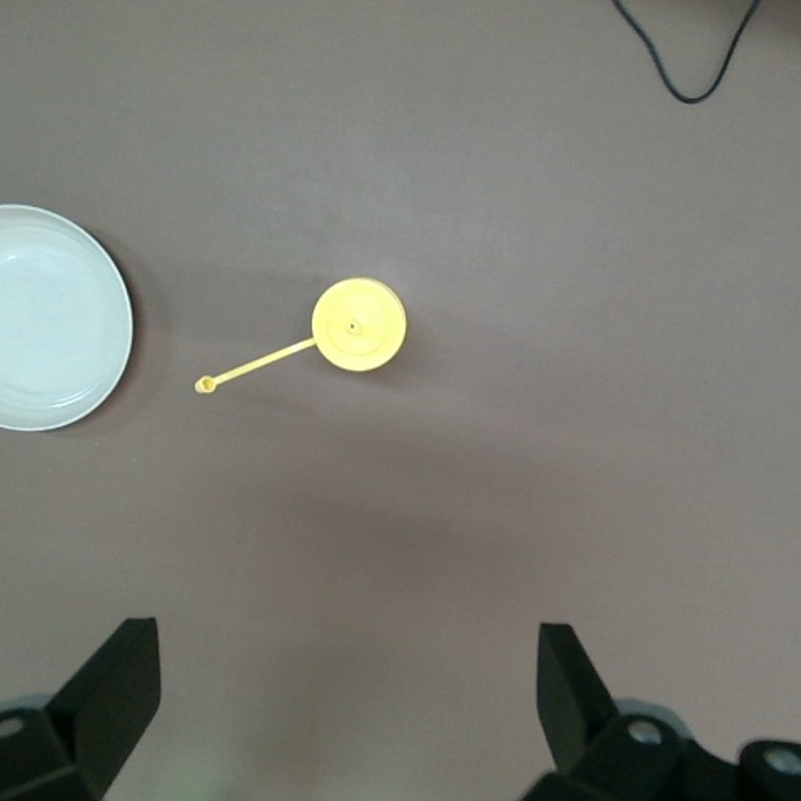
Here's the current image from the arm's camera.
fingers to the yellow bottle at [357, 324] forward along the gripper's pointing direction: 27.2cm
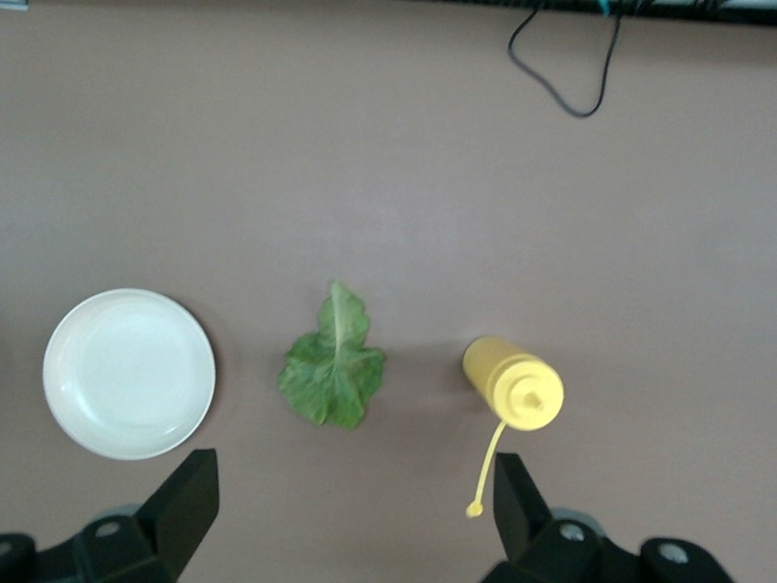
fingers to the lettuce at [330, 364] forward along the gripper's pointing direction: 38.3cm
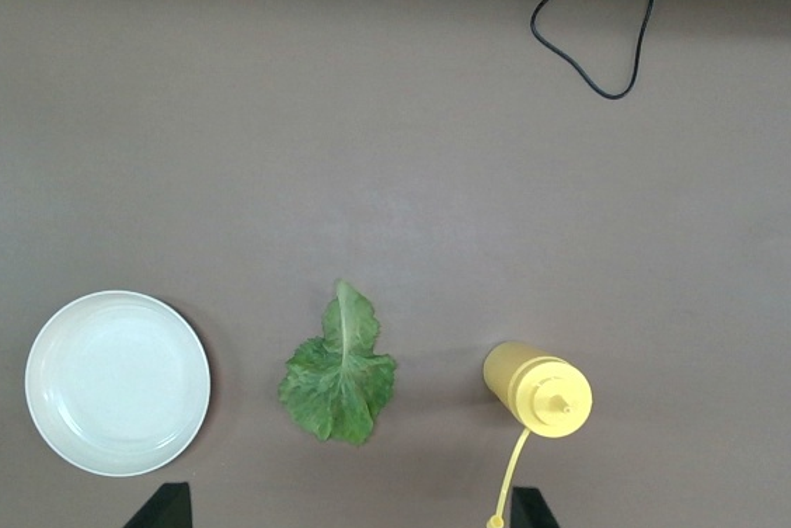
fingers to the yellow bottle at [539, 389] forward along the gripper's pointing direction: 25.7cm
